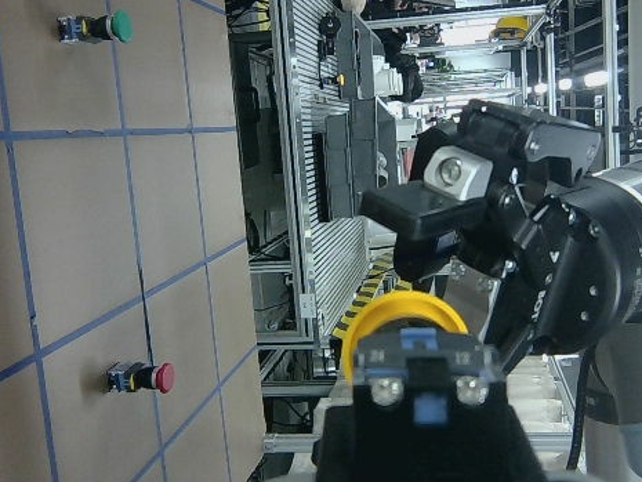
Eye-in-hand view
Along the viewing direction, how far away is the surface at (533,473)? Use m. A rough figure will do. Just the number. 0.12
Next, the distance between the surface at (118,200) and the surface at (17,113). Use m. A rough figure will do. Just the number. 0.22
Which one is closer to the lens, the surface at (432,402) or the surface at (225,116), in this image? surface at (432,402)
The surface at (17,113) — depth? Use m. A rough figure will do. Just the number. 0.71
